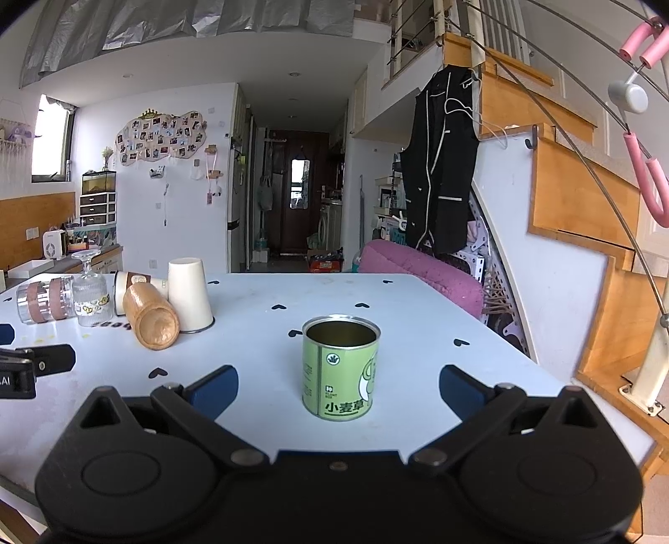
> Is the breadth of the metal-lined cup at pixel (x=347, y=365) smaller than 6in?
Yes
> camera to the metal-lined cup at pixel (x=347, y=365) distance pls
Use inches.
Approximately 10.4in
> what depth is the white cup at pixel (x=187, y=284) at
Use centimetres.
Approximately 41.9cm
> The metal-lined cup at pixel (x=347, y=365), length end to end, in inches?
Approximately 4.1in
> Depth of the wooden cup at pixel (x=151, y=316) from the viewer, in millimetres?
Approximately 361mm
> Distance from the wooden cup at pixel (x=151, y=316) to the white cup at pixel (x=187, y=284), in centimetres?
Approximately 7.8cm
